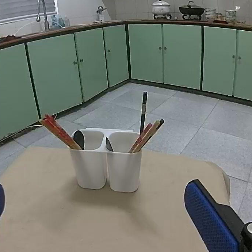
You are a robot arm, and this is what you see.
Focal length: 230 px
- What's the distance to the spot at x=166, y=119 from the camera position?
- around 1.89 m
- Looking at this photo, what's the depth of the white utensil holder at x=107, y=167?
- around 0.47 m
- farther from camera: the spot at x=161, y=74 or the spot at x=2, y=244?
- the spot at x=161, y=74
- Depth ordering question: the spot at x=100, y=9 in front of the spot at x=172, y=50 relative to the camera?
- no
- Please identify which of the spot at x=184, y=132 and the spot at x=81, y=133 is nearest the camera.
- the spot at x=81, y=133
